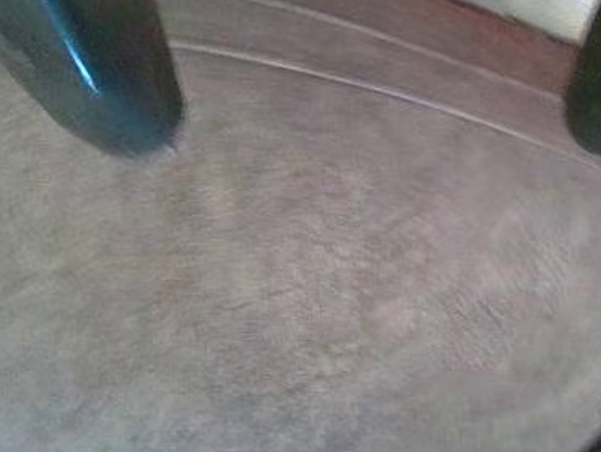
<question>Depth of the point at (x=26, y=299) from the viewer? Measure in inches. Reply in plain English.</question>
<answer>Maybe 10.4 inches.</answer>
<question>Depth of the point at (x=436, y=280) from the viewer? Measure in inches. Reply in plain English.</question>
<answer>Maybe 11.7 inches.</answer>
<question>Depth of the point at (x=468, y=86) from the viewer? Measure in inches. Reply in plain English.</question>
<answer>Maybe 12.3 inches.</answer>
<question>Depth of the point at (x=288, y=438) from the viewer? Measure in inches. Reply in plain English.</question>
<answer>Maybe 12.8 inches.</answer>
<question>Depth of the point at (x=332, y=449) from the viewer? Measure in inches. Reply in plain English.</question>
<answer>Maybe 13.2 inches.</answer>
